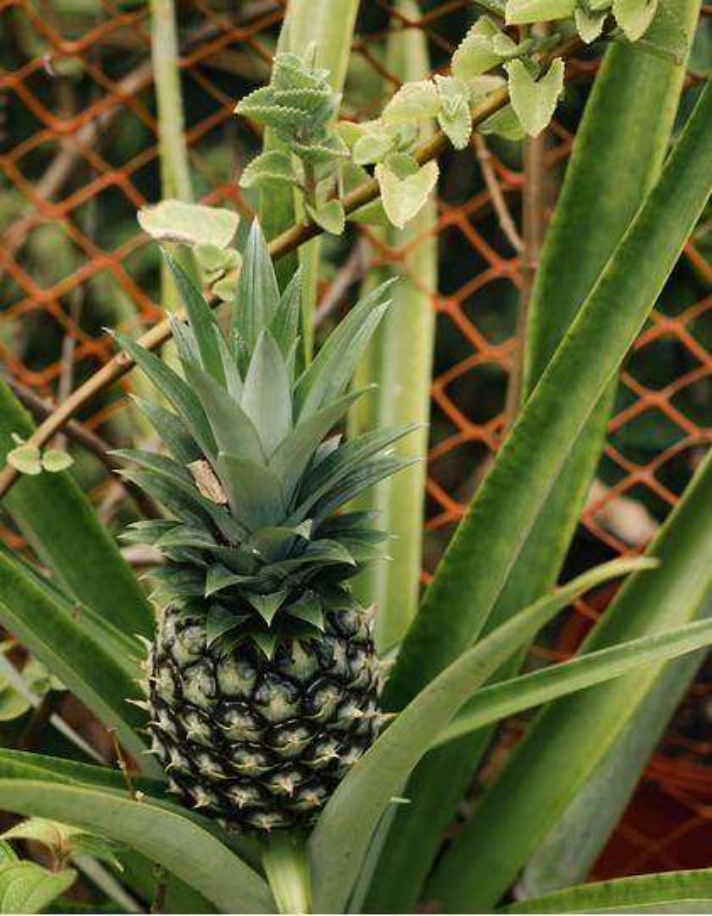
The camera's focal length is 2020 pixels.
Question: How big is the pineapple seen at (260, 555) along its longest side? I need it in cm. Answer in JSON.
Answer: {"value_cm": 27.0}

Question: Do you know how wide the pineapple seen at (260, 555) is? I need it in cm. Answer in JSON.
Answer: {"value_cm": 10.9}

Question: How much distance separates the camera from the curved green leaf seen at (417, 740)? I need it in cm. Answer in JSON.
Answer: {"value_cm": 85.3}

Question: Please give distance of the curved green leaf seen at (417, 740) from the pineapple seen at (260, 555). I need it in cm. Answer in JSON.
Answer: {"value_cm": 11.1}

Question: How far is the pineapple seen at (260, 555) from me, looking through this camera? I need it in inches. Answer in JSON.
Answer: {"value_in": 35.3}

